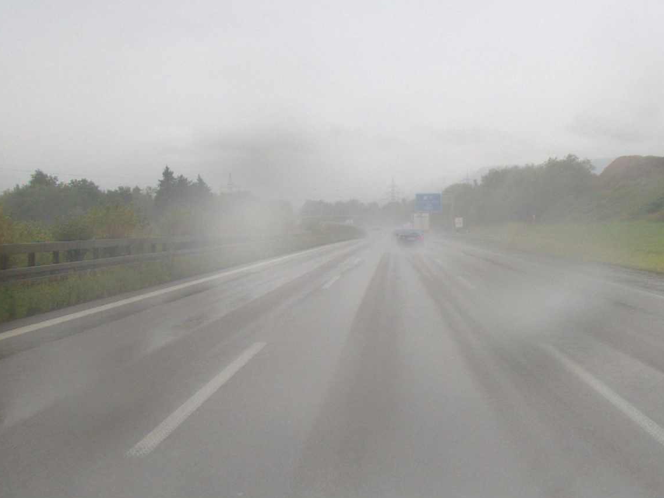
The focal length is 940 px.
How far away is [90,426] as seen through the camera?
7.41 metres

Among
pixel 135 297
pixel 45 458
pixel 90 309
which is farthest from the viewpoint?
pixel 135 297

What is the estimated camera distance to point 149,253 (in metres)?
27.8

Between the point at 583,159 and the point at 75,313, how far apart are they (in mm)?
20376

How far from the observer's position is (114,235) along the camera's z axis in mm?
24269

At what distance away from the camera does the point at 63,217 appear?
21599mm

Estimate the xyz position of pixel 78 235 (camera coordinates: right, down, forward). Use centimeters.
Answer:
(-566, -30, 2173)

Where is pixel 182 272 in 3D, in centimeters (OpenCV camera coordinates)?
(-437, 65, 2831)

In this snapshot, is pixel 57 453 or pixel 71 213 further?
pixel 71 213

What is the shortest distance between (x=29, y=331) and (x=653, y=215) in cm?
2320

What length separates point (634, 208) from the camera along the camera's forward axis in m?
31.4

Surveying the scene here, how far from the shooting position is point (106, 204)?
24228mm

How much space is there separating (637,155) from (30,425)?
27.3 m

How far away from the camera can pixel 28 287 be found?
17050 mm

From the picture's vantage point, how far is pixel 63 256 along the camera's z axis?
22027mm

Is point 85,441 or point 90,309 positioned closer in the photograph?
point 85,441

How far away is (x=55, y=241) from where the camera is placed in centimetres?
2178

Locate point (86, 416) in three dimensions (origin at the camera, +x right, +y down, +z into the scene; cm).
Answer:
(-193, 126, 772)

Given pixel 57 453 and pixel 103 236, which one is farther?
pixel 103 236

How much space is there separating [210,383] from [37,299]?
29.2 feet

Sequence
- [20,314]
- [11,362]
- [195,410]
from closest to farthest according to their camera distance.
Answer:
[195,410], [11,362], [20,314]

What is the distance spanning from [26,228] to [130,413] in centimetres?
1564

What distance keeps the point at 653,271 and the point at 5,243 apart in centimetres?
2193
